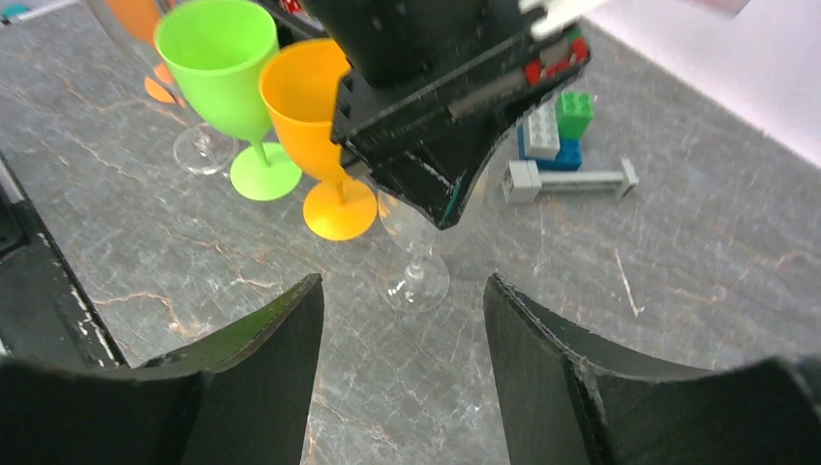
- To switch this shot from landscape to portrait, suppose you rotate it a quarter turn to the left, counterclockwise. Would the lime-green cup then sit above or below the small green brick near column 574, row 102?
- below
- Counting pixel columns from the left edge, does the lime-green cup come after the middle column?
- no
